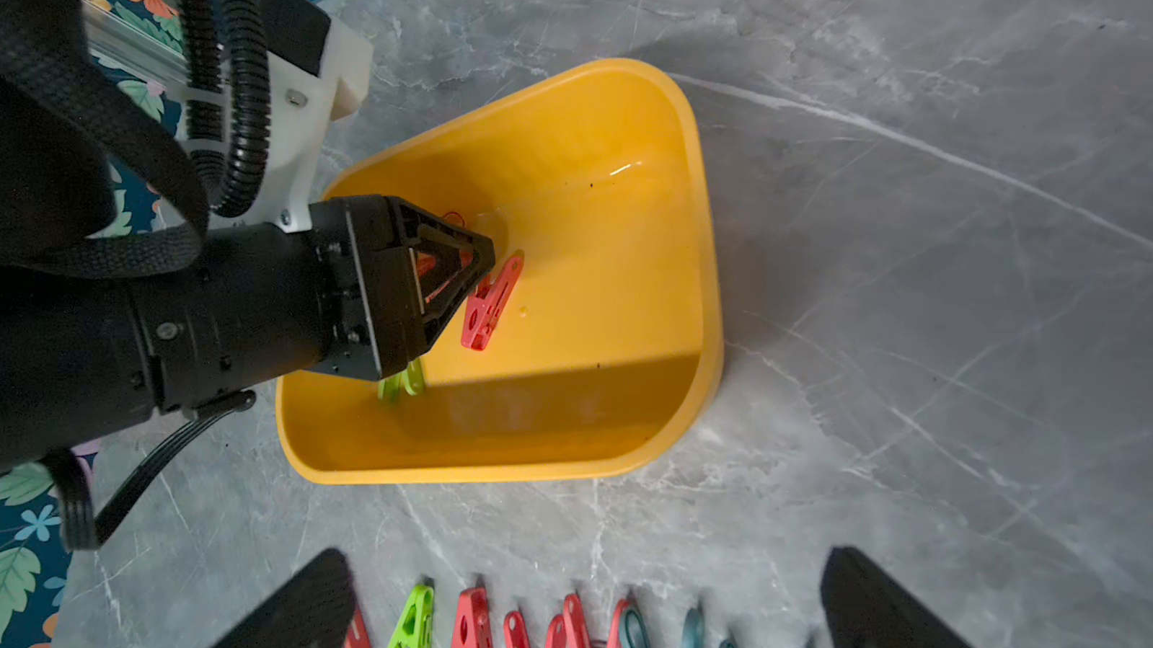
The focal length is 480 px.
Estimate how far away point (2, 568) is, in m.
0.486
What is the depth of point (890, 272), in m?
0.203
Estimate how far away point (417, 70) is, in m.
0.391
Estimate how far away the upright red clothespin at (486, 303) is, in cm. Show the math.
Physical size ≈ 4.8 cm
Edges: (466, 347), (505, 263)
Size in pixels = √((505 - 466)² + (347 - 263)²) = 93 px
Depth = focal length · physical size / size in pixels = 480 · 4.8 / 93 = 24.8 cm
